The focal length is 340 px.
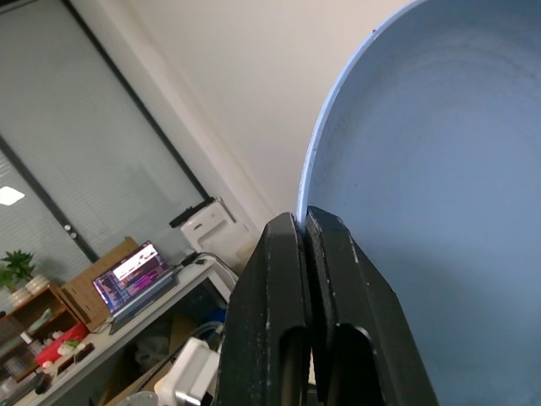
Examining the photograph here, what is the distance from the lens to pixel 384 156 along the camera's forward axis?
128 mm

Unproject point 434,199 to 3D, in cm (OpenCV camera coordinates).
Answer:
(6.3, -0.1, 13.0)

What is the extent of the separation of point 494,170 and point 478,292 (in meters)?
0.052

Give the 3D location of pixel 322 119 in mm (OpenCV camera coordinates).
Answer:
(15, -23, 95)

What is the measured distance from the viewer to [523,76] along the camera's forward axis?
0.146 meters

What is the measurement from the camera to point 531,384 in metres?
0.129

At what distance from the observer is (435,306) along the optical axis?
123mm

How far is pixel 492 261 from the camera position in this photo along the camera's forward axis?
0.439 feet

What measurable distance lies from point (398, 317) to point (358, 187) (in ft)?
0.218

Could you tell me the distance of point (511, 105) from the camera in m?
0.147

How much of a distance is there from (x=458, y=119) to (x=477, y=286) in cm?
6.7

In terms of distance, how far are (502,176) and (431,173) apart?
3.7 cm

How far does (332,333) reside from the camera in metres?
0.062

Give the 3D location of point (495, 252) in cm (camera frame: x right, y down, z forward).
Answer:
(9.0, 2.0, 13.6)

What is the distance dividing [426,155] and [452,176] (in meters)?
0.014

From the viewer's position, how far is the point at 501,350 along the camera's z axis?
0.131 metres

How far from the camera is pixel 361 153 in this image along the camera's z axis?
0.124 m
